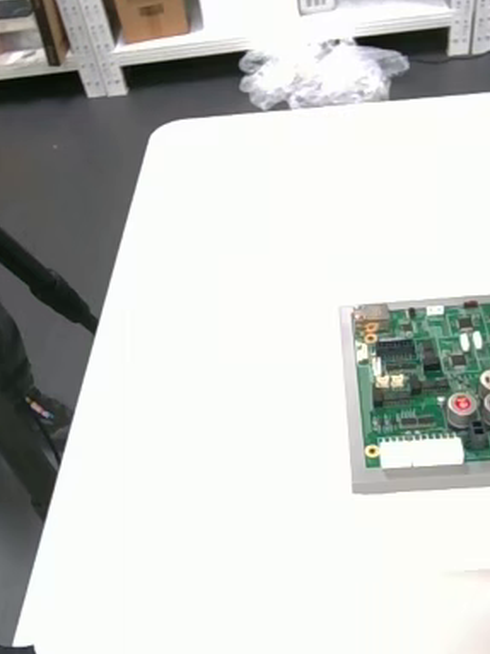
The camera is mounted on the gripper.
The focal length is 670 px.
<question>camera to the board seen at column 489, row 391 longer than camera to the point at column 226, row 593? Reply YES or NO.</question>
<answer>NO</answer>
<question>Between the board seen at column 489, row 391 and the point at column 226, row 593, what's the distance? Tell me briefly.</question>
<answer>Approximately 0.3 meters.</answer>
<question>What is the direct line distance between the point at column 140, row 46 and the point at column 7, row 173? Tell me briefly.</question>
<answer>0.7 meters or so.</answer>
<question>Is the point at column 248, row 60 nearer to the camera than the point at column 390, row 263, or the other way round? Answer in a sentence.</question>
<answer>That would be the point at column 390, row 263.</answer>
